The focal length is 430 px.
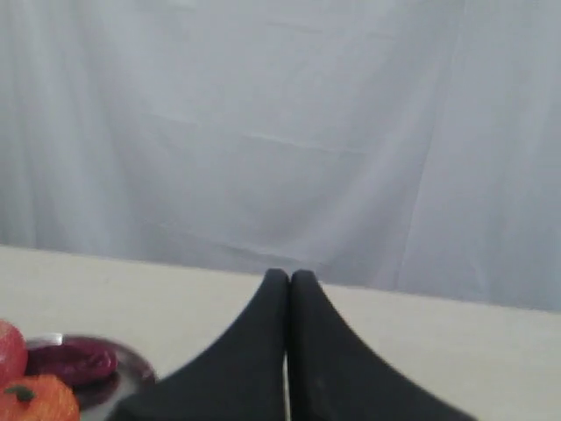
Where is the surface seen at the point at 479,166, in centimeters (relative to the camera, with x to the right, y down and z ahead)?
(43.4, -5.9, 94.8)

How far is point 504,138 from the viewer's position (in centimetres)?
92.0

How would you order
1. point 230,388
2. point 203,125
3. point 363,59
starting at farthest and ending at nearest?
point 203,125
point 363,59
point 230,388

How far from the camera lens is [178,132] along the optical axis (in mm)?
1067

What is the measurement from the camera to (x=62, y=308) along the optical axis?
0.623m

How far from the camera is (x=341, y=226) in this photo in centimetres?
107.4

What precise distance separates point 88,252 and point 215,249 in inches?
13.55

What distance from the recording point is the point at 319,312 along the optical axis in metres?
0.092

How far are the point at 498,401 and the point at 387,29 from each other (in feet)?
2.379

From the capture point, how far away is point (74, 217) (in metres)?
1.135

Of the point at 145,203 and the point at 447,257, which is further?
the point at 145,203

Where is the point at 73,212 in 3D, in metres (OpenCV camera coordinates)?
(-0.535, 0.050, 1.130)

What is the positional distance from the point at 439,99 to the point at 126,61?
71.2 cm

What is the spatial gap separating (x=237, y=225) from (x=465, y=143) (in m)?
0.575

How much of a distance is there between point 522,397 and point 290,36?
78.8cm

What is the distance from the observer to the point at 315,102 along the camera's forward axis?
1001 millimetres

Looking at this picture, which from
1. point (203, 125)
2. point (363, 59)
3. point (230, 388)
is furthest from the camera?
point (203, 125)

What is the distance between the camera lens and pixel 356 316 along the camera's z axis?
2.062ft

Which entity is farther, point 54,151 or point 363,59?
point 54,151

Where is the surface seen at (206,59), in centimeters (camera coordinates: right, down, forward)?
(-16.9, -31.0, 100.2)

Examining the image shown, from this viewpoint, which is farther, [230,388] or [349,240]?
[349,240]

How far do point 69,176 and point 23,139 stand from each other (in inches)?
5.43

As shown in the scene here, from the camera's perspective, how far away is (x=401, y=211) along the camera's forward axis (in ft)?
3.340
